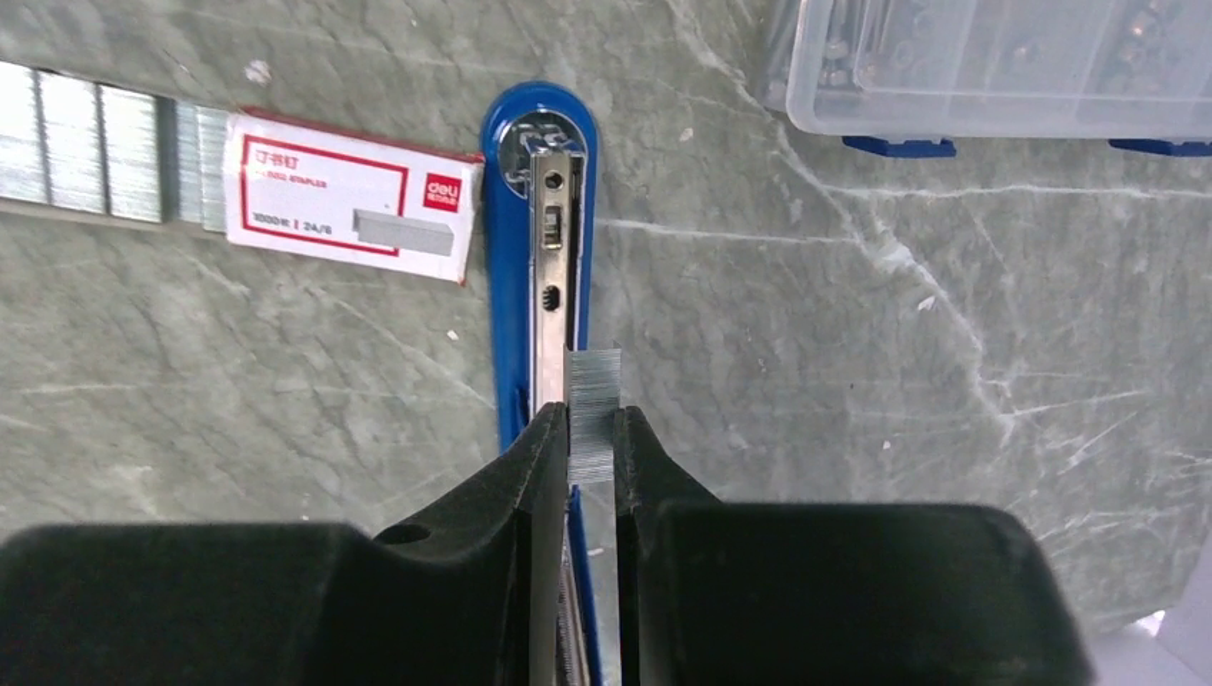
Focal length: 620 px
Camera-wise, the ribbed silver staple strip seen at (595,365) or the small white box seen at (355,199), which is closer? ribbed silver staple strip
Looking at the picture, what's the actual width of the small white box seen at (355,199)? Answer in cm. 3.7
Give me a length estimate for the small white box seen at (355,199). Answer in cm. 6.7
